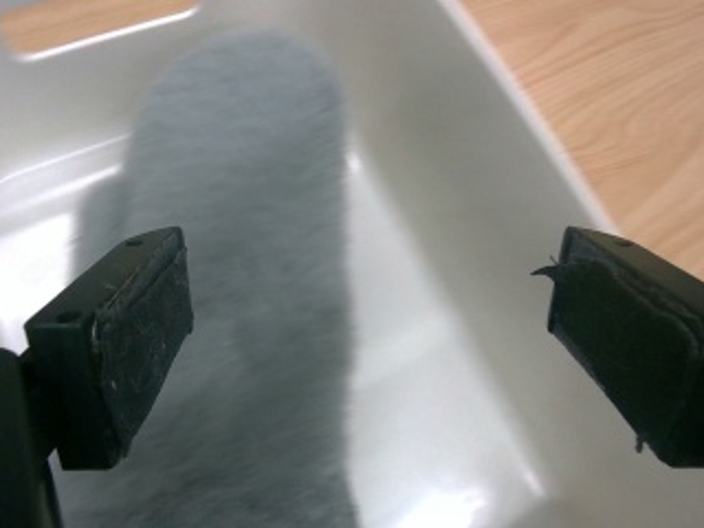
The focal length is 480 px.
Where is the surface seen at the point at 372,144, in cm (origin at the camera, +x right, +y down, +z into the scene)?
(1.0, -6.0, 24.0)

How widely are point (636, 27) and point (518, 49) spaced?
3.52 inches

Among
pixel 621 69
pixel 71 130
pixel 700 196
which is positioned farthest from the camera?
pixel 621 69

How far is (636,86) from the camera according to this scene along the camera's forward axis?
11.49 inches

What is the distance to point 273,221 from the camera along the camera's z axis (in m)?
0.221

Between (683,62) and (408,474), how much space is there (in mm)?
303

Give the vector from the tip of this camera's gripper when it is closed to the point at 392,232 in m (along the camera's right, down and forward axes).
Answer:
(0.018, -0.011, 0.124)

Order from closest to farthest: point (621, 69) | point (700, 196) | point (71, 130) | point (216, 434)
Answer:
1. point (216, 434)
2. point (71, 130)
3. point (700, 196)
4. point (621, 69)

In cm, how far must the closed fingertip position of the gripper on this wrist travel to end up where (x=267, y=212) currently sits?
12.2

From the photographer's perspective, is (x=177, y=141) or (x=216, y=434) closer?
(x=216, y=434)

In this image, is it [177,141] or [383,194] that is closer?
[177,141]

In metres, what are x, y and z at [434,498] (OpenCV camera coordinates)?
(0.034, 0.096, 0.197)

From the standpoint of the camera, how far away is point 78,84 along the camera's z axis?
19.4 cm

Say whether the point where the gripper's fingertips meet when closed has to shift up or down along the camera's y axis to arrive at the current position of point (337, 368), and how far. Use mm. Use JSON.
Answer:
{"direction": "down", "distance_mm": 50}

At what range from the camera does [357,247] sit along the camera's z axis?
0.228 m

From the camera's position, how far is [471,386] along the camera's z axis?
8.44 inches

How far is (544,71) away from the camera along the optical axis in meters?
0.283

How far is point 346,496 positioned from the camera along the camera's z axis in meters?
0.192

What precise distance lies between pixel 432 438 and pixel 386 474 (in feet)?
0.081

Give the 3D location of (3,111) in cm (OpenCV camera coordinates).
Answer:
(-14.3, -6.3, 19.0)

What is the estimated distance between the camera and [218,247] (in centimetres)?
21.0

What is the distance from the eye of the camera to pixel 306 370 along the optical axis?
205 mm

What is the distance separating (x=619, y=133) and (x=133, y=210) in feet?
0.873

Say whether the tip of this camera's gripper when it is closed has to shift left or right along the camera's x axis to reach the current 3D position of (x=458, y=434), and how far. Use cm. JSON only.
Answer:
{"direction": "right", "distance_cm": 4.4}

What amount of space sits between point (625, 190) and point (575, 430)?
144 millimetres

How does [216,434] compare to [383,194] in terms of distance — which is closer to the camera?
[216,434]

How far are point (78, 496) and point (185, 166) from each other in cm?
13.8
